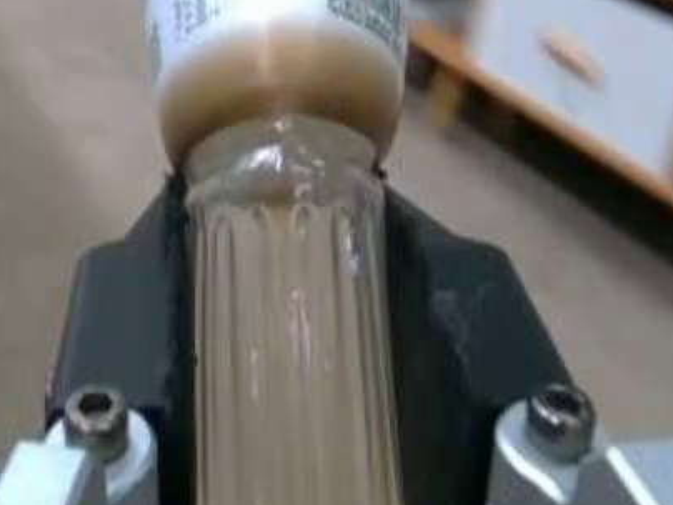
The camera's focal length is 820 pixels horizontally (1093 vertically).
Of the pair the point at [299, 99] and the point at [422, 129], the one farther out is the point at [422, 129].
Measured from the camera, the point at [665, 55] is 146 centimetres away.
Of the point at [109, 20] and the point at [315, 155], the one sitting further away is the point at [109, 20].
